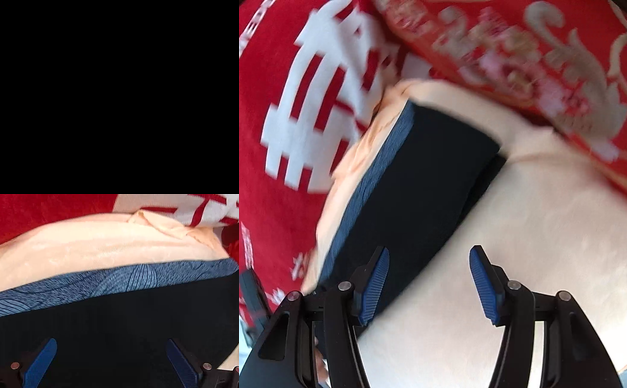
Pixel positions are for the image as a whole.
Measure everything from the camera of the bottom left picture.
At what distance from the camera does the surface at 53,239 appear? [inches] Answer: 7.8 inches.
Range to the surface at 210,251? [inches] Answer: 10.0 inches.
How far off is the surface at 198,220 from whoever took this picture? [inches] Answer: 9.9 inches.
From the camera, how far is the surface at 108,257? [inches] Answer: 8.0 inches.
